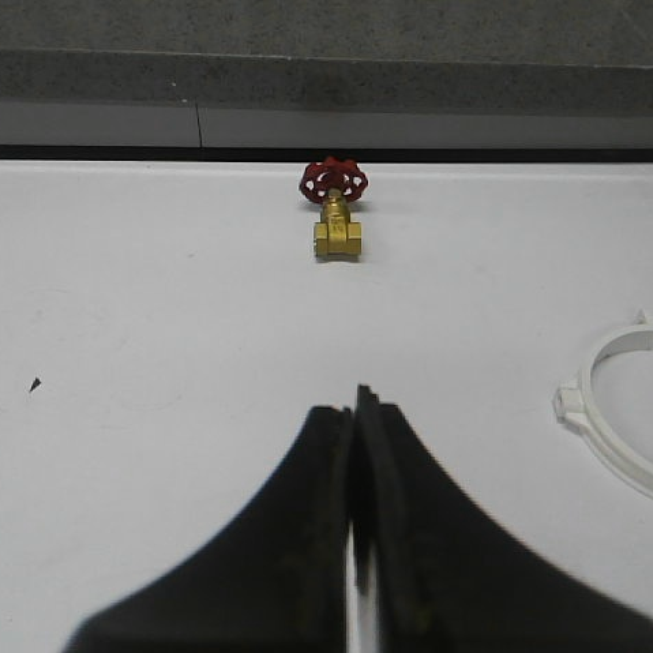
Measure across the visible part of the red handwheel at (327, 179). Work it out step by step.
Actual size ≈ 5.1 cm
Endpoints: (300, 182), (365, 177)
Apparent size = √((365 - 300)² + (182 - 177)²) = 65 px
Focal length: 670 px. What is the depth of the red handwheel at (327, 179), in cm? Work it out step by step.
Distance from the camera = focal length × actual size / apparent size = 670 × 5.1 / 65 = 52.6 cm
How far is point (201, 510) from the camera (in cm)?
35.4
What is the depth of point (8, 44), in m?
0.493
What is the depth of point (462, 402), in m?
0.410
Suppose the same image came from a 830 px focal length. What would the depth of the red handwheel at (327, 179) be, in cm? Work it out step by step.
Distance from the camera = focal length × actual size / apparent size = 830 × 5.1 / 65 = 65.1 cm
